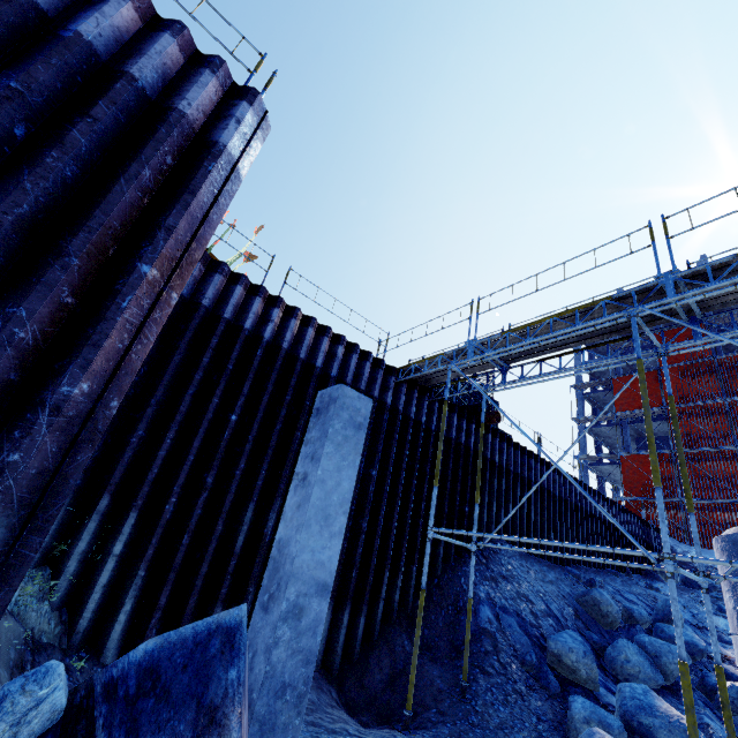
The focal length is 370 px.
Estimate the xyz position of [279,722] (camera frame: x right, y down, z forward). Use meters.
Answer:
(-0.90, 3.57, 3.72)

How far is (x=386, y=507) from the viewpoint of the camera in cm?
998

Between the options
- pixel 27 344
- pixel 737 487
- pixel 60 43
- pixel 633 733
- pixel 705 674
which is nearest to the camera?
pixel 27 344

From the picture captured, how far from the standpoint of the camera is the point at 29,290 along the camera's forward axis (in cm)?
302

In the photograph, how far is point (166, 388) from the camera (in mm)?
7141

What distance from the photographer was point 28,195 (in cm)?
314

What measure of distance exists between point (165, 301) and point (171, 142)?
1.83 m

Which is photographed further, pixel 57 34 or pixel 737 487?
pixel 737 487

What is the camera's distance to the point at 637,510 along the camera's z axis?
3116 cm

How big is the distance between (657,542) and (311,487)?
26.8 m

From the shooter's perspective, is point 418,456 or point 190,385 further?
point 418,456

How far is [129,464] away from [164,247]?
4534 mm

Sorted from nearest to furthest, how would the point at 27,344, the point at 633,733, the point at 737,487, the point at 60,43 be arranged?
the point at 27,344
the point at 60,43
the point at 633,733
the point at 737,487

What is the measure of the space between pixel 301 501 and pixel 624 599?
15353 millimetres

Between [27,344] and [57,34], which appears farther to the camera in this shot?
[57,34]

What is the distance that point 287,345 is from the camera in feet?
29.7

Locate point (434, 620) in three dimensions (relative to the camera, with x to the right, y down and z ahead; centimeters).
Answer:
(165, 638, 934)

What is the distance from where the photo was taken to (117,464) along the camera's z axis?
6367 mm

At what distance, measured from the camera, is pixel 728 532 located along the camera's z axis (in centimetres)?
653

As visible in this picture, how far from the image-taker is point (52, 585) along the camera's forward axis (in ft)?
18.2

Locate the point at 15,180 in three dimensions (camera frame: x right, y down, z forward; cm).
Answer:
(-302, -161, 315)

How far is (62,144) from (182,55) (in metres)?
2.19

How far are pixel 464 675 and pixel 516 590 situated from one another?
416 centimetres
